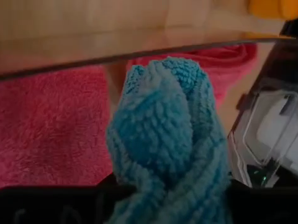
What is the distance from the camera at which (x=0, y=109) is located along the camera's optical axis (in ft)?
0.437

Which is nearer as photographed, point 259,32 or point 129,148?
point 129,148

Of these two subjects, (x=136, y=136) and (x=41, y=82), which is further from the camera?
(x=41, y=82)

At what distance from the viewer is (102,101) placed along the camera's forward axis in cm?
17.4

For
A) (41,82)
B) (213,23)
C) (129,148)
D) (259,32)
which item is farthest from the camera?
(259,32)

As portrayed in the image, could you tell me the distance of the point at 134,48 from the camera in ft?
0.554

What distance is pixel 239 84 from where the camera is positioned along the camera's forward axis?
0.288 metres

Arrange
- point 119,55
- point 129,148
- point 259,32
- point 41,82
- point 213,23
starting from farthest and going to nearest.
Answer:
point 259,32 > point 213,23 > point 119,55 > point 41,82 > point 129,148

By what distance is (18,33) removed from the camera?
12.1 centimetres

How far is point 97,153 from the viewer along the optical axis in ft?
0.641

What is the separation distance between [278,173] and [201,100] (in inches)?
21.19

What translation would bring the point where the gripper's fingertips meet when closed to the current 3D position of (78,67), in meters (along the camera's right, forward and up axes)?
(-0.061, 0.040, 0.054)

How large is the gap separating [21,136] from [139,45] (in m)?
0.118

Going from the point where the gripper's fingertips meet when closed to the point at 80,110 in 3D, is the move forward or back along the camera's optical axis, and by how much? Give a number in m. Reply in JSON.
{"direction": "forward", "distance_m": 0.057}

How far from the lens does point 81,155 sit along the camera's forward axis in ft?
0.607

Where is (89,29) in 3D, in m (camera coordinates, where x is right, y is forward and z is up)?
(-0.043, 0.143, 0.059)

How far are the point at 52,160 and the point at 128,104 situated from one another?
0.414 ft

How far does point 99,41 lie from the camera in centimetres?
15.1

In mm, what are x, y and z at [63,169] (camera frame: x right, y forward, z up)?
(-78, 181, -53)

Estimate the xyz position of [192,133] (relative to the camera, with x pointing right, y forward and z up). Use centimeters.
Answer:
(1.6, 7.6, -0.8)

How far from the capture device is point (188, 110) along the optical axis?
0.081 metres

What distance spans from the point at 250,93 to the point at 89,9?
0.266 metres

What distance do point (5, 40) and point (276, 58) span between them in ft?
1.100

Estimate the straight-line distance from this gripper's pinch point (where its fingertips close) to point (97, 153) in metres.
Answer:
0.105

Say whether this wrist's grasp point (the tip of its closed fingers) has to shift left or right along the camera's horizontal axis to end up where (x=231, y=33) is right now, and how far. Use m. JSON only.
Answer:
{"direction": "right", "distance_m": 0.085}

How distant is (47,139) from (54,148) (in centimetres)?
1.1
